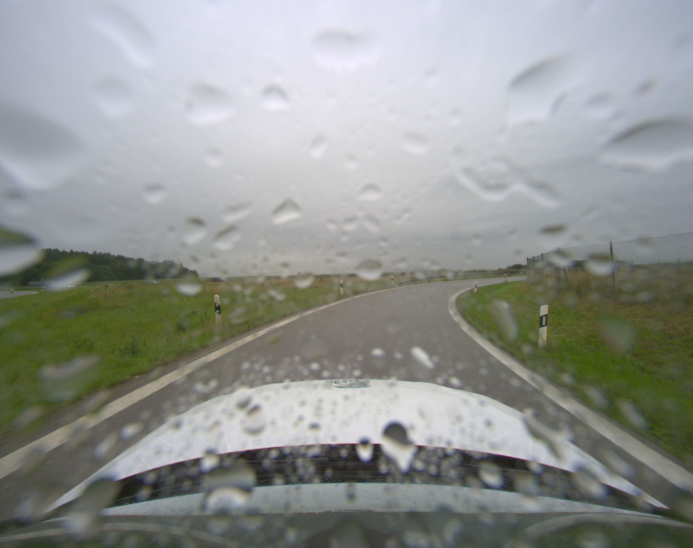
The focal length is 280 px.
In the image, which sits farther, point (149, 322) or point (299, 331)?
point (149, 322)

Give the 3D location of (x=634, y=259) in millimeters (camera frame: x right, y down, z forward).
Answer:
(7790, -399, 7658)

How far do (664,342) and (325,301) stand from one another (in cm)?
1113

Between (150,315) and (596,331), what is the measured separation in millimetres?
13064

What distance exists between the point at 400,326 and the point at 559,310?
17.9 feet

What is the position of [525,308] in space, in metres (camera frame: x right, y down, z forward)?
(7.19, 1.37, 11.31)

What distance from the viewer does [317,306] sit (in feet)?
40.0

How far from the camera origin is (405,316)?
32.2ft

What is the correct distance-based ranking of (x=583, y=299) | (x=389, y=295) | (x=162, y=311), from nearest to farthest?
(x=583, y=299)
(x=162, y=311)
(x=389, y=295)

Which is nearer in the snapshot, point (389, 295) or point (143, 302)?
point (143, 302)

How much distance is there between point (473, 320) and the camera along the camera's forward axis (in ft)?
29.4

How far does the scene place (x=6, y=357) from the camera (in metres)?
5.31

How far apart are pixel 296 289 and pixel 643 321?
1811cm

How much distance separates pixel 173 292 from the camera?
721 inches

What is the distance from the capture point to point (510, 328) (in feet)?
24.2

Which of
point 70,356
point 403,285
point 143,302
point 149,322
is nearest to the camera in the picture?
point 70,356

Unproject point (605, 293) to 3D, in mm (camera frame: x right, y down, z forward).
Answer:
(7912, 590, 8620)

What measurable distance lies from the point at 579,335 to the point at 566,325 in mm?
1129

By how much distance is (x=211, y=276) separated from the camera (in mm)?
7149

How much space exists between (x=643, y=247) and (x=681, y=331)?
2764 millimetres

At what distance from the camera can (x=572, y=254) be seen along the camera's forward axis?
33.9 feet

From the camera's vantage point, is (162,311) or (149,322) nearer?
(149,322)

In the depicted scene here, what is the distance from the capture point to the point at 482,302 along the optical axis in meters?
13.8
